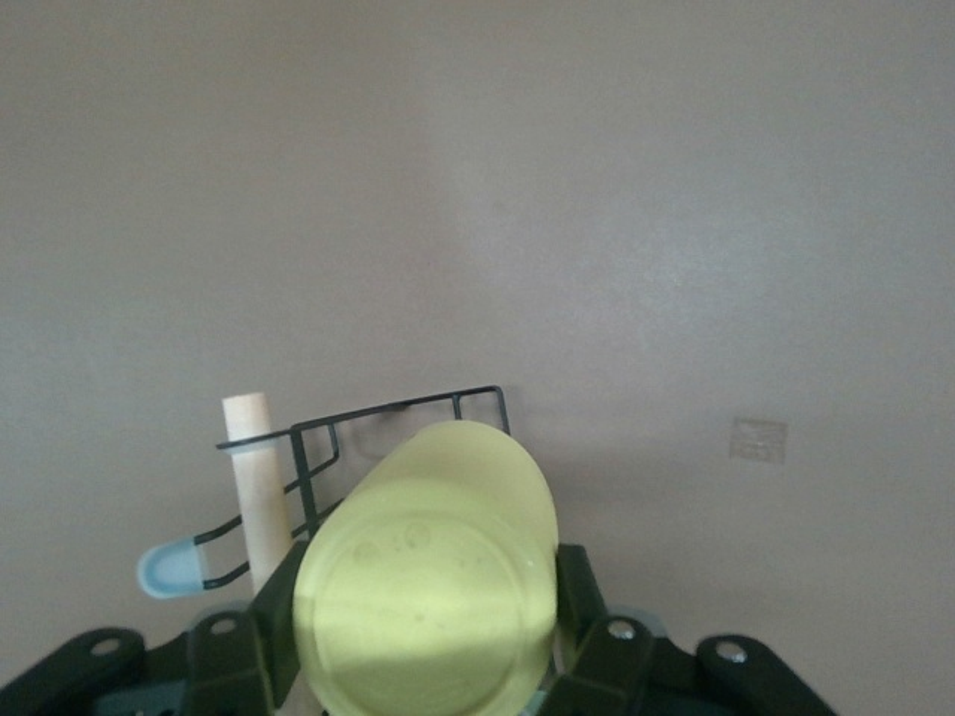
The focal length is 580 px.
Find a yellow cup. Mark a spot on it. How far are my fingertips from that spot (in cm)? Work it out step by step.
Where the fingertips would meet: at (443, 570), depth: about 16.4 cm
Yellow cup: at (426, 607), depth: about 11.3 cm
Forward = object depth - fingertip depth = 11.3 - 16.4 = -5.1 cm
Right of the fingertips: about 0.0 cm
Down from the fingertips: about -1.1 cm
Straight-line distance = sqrt(forward^2 + right^2 + down^2) = sqrt((-5.1)^2 + 0.0^2 + (-1.1)^2) = 5.2 cm
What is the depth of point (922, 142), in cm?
31.3
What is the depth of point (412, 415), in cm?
35.0
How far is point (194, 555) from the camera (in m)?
0.200
